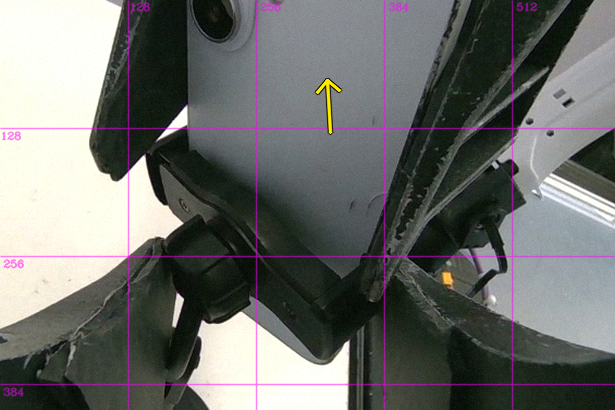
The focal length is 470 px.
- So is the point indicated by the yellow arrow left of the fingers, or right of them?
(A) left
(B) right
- B
